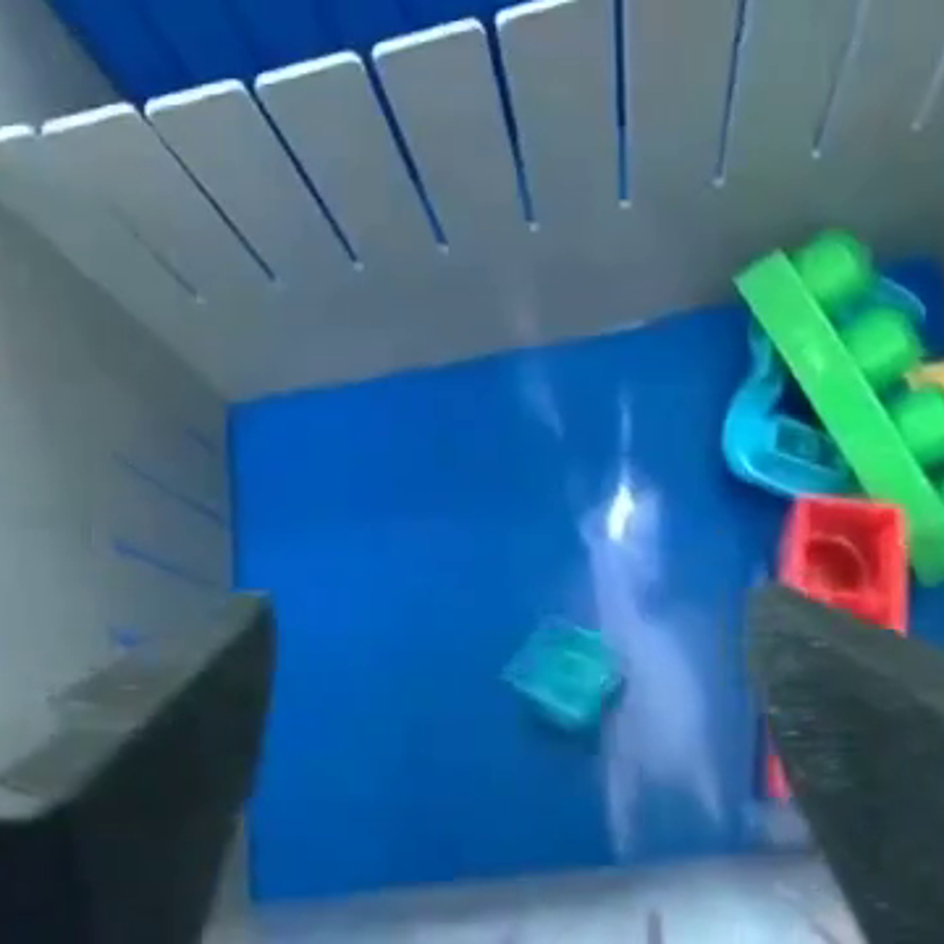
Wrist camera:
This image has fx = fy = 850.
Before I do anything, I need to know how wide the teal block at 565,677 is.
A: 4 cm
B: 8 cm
A

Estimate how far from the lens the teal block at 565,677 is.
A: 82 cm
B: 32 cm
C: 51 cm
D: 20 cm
B

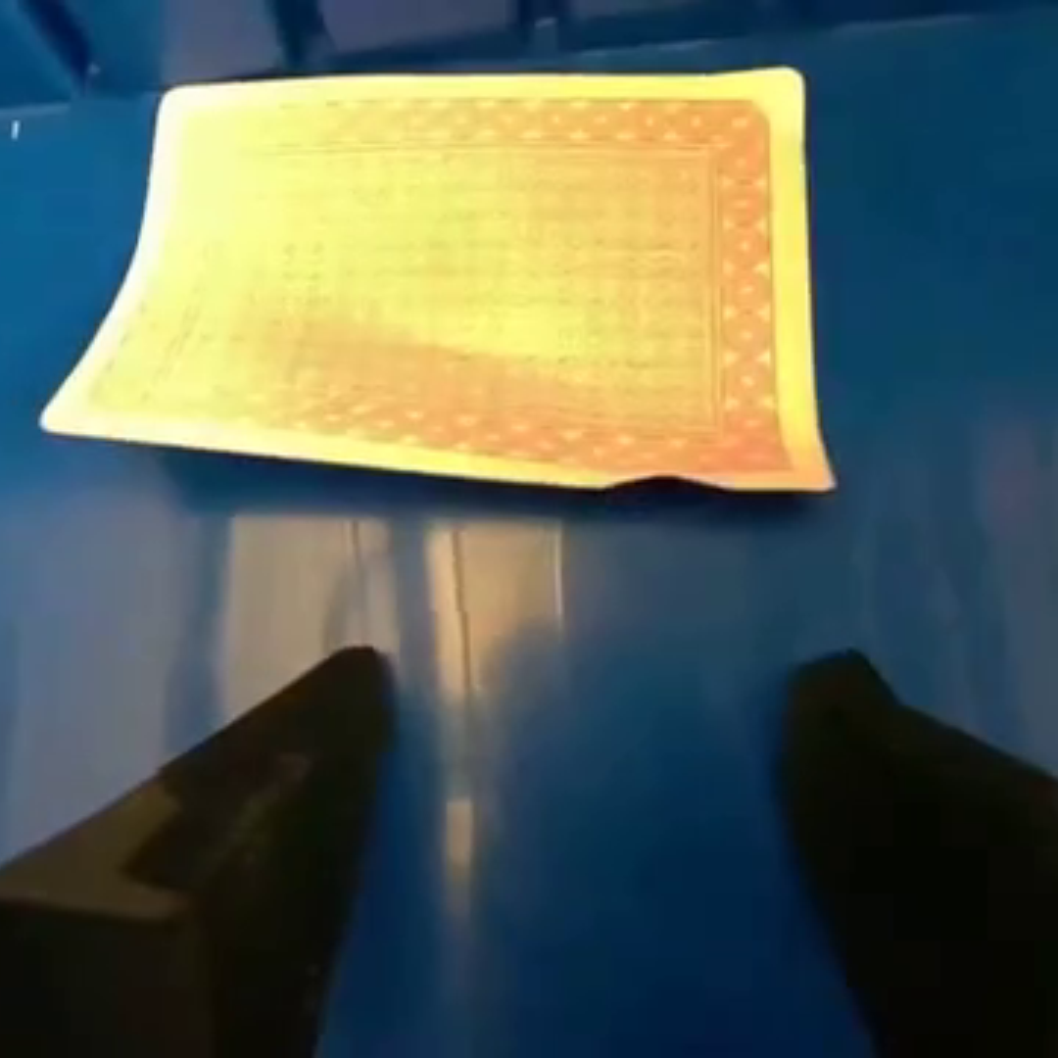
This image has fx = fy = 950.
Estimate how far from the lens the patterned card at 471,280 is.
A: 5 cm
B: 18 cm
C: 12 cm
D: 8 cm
C

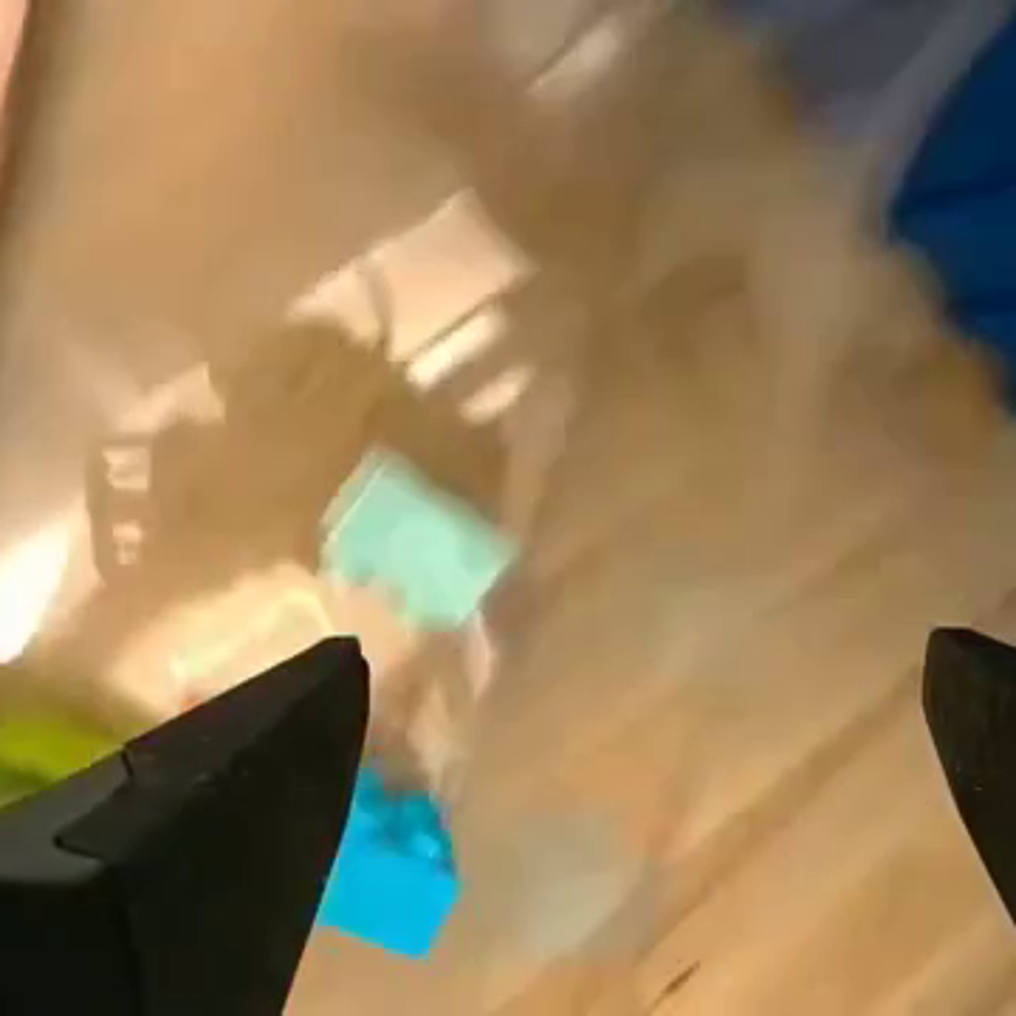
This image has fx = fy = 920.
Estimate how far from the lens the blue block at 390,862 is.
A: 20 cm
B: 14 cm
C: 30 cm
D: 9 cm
A

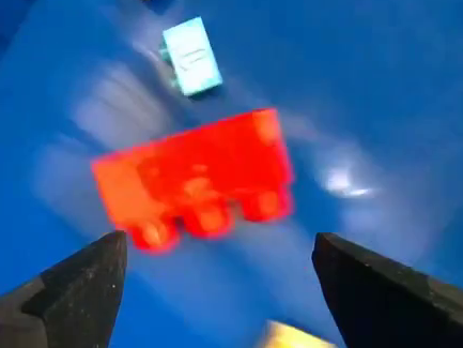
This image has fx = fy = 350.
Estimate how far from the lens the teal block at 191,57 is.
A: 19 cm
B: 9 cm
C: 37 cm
A

